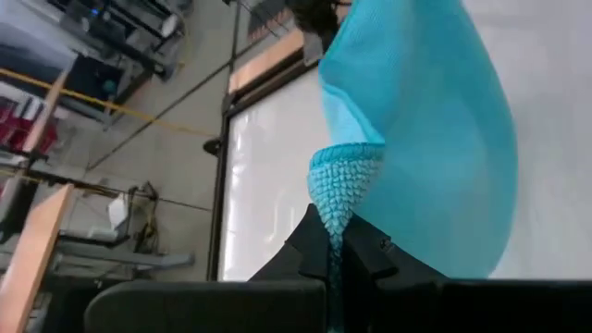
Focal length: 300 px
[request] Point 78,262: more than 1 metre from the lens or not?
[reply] Yes.
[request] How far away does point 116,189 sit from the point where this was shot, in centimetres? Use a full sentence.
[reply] The camera is separated from point 116,189 by 284.3 centimetres.
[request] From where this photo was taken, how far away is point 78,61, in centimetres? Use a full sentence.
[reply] Point 78,61 is at a depth of 387.4 centimetres.
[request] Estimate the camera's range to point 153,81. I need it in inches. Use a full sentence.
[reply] The distance between the lens and point 153,81 is 157.7 inches.
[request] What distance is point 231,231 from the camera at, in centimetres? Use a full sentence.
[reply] The camera is separated from point 231,231 by 67.3 centimetres.
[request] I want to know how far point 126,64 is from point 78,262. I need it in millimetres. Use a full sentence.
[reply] Going straight from point 126,64 to point 78,262 covers 3156 millimetres.
